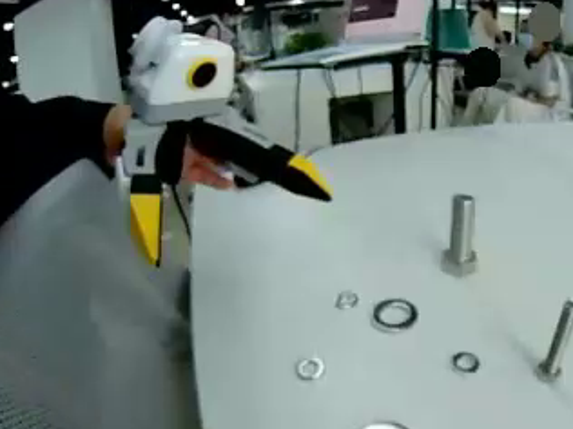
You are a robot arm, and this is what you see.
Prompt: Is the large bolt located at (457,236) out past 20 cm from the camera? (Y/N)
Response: Y

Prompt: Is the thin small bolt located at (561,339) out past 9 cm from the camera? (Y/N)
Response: Y

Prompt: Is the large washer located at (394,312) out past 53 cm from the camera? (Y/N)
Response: N

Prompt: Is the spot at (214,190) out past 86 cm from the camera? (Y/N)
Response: N

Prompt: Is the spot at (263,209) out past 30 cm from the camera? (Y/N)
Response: Y

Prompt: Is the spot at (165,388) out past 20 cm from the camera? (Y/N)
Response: Y

